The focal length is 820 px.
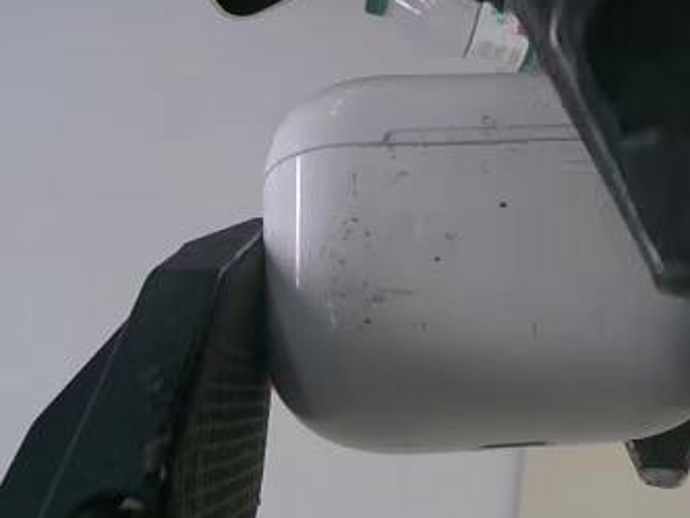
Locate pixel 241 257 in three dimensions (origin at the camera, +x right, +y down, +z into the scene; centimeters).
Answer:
(-1.1, 0.0, 8.6)

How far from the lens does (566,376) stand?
8.3 cm

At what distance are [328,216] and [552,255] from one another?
2.4 centimetres

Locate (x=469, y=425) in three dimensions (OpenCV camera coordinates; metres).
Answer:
(0.013, 0.017, 0.087)

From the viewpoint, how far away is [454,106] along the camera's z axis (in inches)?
3.43

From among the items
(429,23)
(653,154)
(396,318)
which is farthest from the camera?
(429,23)

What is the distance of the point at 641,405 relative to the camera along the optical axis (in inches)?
3.29

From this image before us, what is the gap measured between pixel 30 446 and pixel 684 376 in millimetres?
61

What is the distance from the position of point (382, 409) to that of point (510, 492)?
0.632m

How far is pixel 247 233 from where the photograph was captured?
0.095m

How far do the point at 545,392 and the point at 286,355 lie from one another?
27 mm

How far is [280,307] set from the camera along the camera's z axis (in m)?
0.086

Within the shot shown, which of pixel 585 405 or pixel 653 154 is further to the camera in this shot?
pixel 585 405

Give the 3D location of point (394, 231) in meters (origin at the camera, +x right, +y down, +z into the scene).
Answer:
(0.005, -0.003, 0.084)

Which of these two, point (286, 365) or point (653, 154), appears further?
point (286, 365)

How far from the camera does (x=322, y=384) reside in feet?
0.279

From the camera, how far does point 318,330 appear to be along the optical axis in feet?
0.277

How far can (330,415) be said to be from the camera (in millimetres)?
86

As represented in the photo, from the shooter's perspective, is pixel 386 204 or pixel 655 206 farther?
pixel 386 204

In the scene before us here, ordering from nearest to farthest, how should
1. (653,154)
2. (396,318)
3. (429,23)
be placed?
(653,154)
(396,318)
(429,23)

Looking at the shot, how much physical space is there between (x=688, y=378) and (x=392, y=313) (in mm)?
32

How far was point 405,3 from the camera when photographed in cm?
71.4
